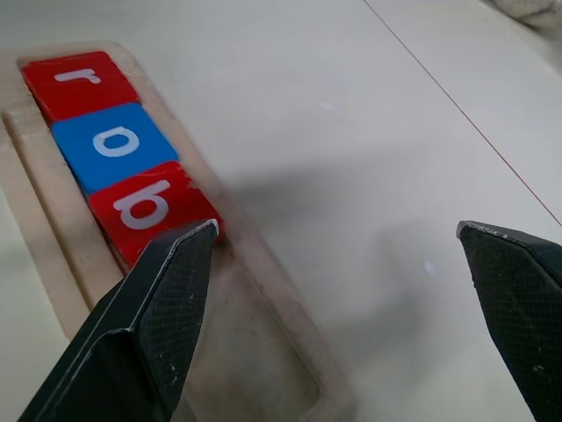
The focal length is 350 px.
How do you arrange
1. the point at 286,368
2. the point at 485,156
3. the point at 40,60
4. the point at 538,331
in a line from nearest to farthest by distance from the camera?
the point at 538,331 → the point at 286,368 → the point at 40,60 → the point at 485,156

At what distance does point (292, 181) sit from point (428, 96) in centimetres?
11.4

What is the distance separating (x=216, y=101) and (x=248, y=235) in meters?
0.064

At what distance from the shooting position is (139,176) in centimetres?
11.4

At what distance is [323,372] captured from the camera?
101 millimetres

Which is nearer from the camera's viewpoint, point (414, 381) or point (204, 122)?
point (414, 381)

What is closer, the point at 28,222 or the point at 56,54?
the point at 28,222

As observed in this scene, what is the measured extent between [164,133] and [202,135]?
14 mm

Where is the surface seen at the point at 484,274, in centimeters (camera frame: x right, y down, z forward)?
(5.3, 1.6, 8.8)

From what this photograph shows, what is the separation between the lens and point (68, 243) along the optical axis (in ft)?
0.334

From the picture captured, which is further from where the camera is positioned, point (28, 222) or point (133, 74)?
point (133, 74)

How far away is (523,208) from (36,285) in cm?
20.4

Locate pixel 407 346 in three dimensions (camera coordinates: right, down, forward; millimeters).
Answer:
(43, 45, 114)

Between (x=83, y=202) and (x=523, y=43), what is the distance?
12.80 inches

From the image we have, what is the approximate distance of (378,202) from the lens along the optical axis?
0.145 metres

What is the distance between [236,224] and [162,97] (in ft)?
0.212

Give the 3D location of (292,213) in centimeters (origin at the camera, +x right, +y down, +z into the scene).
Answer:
(0.6, 0.1, 13.0)

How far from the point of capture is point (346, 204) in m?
0.140

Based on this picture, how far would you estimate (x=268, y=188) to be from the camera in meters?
0.133

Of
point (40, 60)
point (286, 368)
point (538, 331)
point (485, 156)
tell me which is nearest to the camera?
point (538, 331)

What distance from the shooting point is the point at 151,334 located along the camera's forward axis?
6.2cm

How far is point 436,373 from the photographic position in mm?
110

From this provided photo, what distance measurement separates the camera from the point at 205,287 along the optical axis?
9.1 cm
